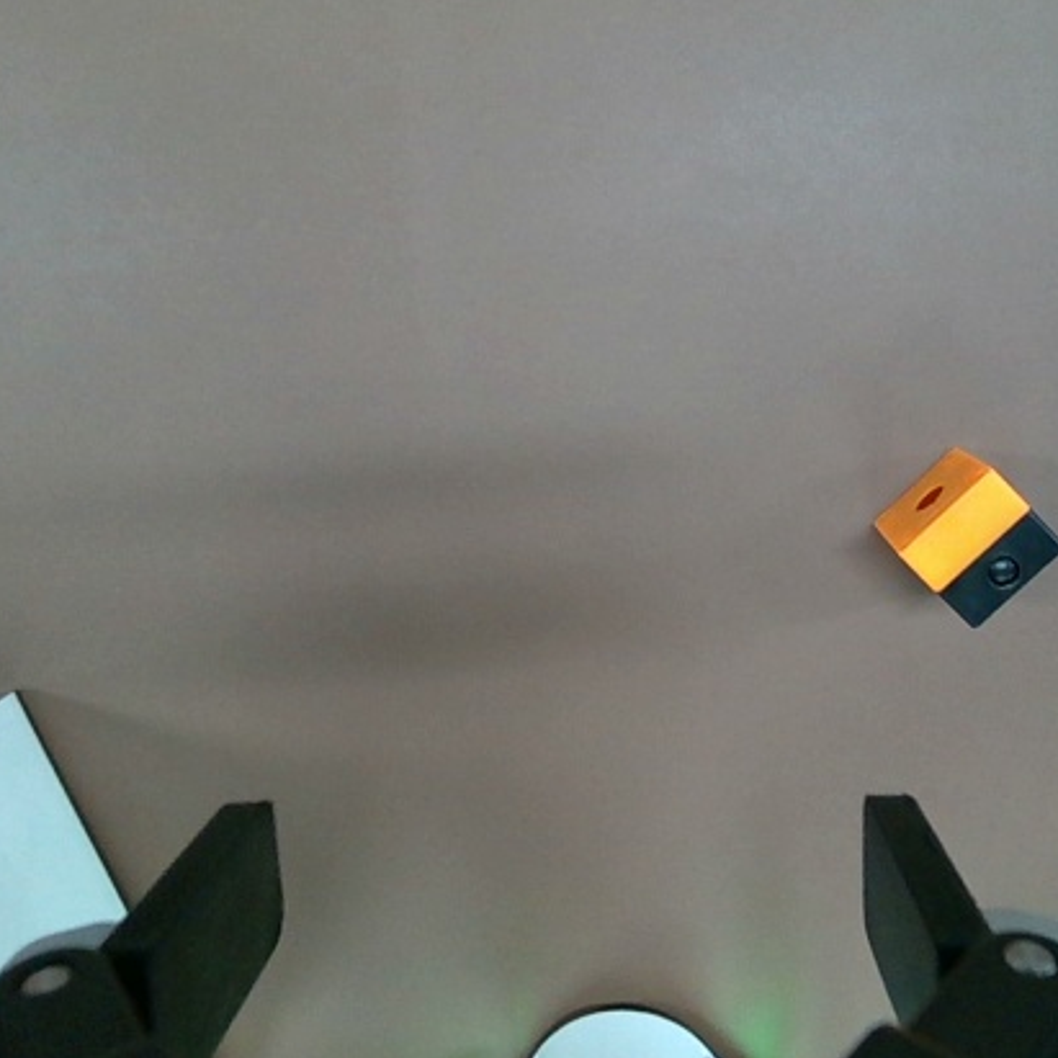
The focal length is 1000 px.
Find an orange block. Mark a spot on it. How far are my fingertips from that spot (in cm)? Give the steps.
Where the fingertips would meet: at (571, 812), depth: about 16.4 cm
Orange block: at (958, 508), depth: about 55.4 cm
Ahead = object depth - fingertip depth = 55.4 - 16.4 = 39.0 cm
Right of the fingertips: about 19.0 cm
Down from the fingertips: about -2.7 cm
Straight-line distance = sqrt(ahead^2 + right^2 + down^2) = sqrt(39.0^2 + 19.0^2 + (-2.7)^2) = 43.5 cm
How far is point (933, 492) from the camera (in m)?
0.590
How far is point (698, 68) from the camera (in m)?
0.587
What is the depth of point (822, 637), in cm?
64.5
